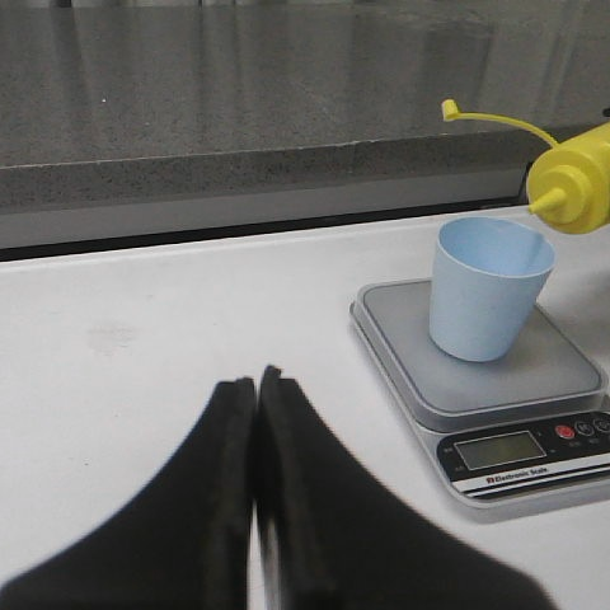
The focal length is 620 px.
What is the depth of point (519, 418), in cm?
41.7
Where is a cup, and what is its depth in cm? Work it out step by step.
Location: (515, 254)
Opposite edges: (477, 361), (501, 219)
Apparent span = √((501 − 477)² + (361 − 219)²) = 144 px
Actual span ≈ 10.1 cm
Depth = focal length × actual span / apparent span = 620 × 10.1 / 144 = 43.5 cm
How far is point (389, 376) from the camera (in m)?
0.451
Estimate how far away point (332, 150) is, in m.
0.607
